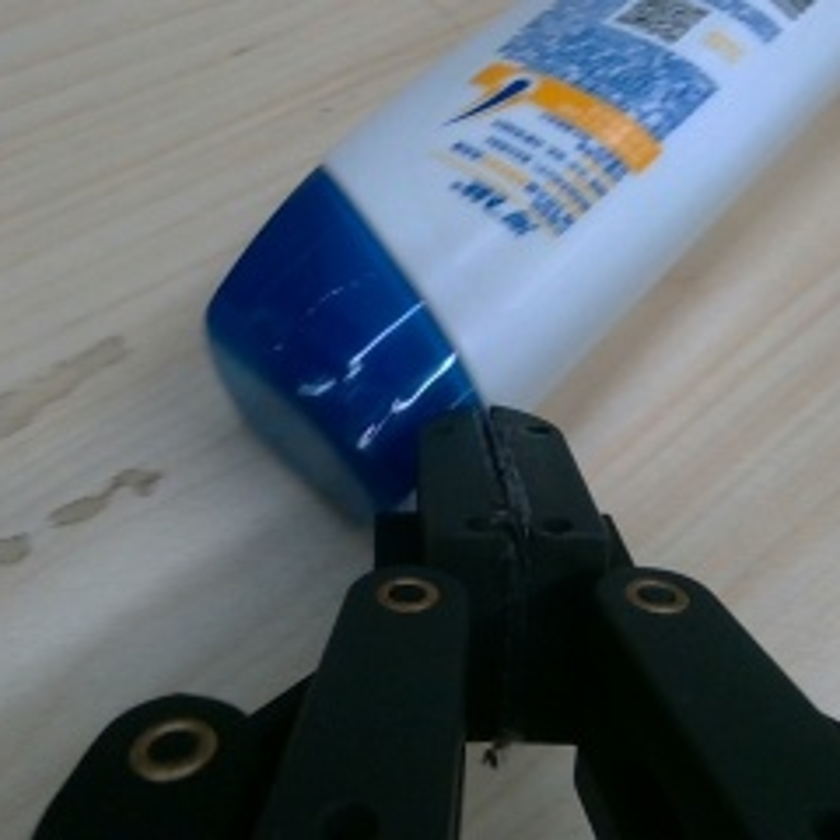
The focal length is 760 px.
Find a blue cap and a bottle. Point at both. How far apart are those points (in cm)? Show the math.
Blue cap: at (330, 348), depth ≈ 11.2 cm
Bottle: at (439, 271), depth ≈ 11.3 cm
Offset across the image ≈ 2.0 cm
Depth offset = 11.3 - 11.2 = 0.1 cm
Total distance = √(offset across the image² + depth offset²) = √(2.0² + 0.1²) = 2.0 cm
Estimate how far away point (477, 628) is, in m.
0.08
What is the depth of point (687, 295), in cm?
15.2
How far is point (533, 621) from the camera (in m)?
0.08
